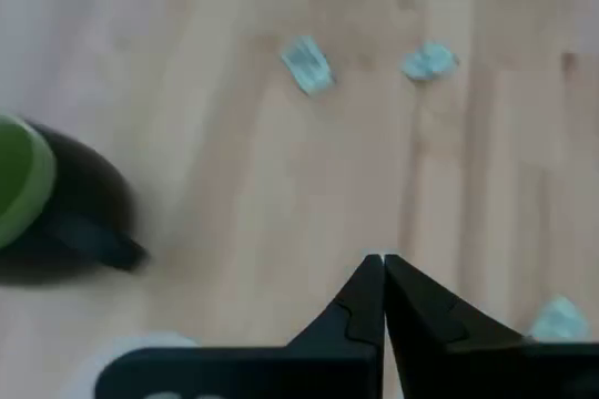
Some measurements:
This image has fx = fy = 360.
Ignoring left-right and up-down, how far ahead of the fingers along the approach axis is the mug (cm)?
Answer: 8.7
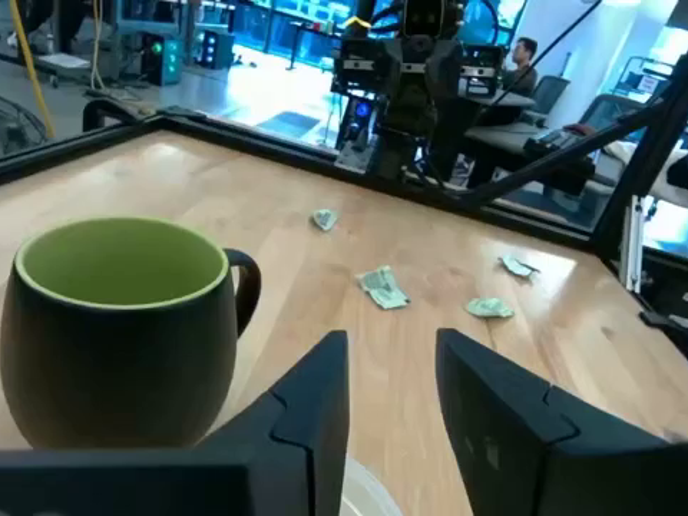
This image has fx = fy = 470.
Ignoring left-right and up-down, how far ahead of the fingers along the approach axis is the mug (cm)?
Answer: 5.6
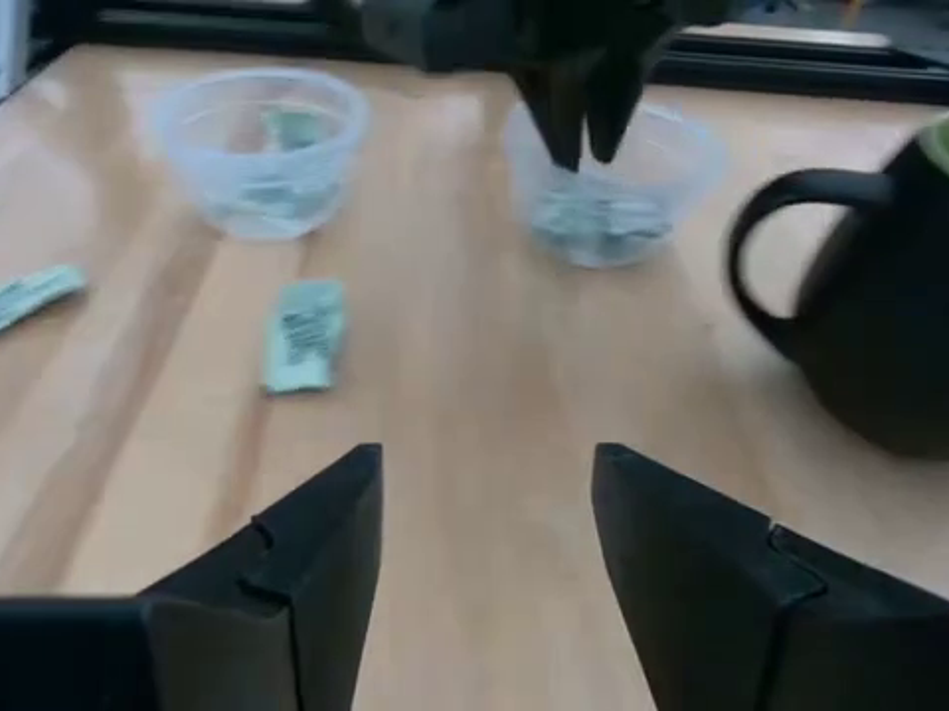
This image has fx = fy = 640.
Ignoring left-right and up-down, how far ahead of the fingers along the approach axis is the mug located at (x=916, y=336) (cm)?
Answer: 9.7
